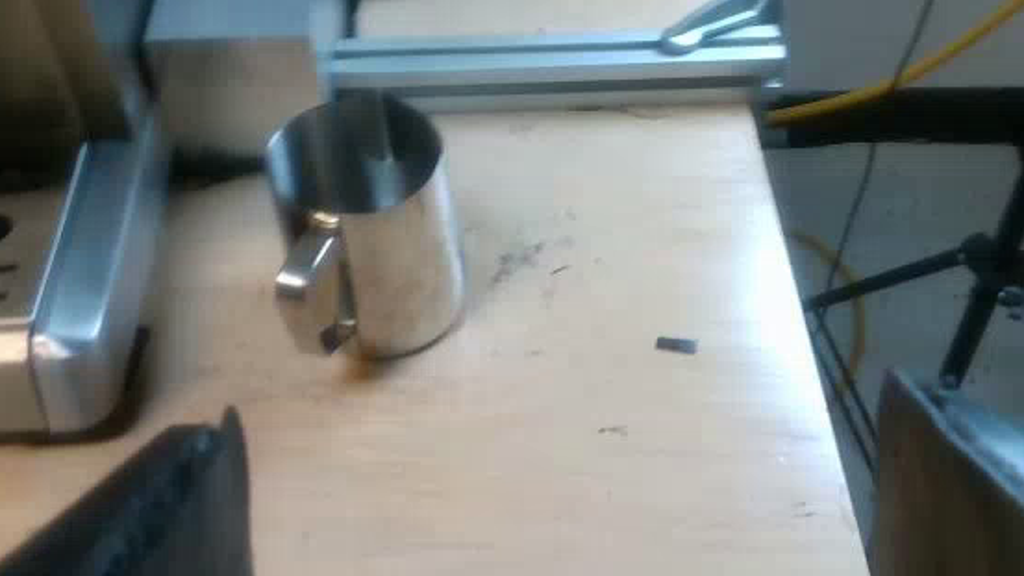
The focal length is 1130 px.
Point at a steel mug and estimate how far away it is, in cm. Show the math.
Position in the image: (369, 273)
Endpoints: (355, 95), (375, 355)
Apparent size = sqrt((375 - 355)^2 + (355 - 95)^2) = 261 px
Actual size: about 11.2 cm
Depth = focal length * actual size / apparent size = 1130 * 11.2 / 261 = 48.5 cm
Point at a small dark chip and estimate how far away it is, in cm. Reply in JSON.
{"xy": [674, 345], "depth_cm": 49.8}
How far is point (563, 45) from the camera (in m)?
0.599
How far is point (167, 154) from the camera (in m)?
0.553
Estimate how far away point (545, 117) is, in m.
0.610
